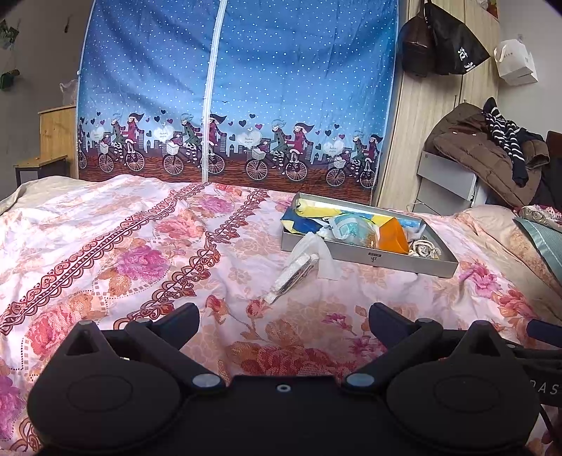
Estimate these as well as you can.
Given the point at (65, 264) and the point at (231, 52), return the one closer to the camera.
point at (65, 264)
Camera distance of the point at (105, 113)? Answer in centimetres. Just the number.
95.6
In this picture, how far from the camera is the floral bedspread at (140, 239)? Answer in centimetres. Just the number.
40.9
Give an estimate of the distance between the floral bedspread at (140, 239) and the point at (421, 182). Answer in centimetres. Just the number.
132.0
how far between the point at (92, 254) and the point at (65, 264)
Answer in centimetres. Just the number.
5.3
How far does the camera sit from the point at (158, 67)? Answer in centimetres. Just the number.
88.4
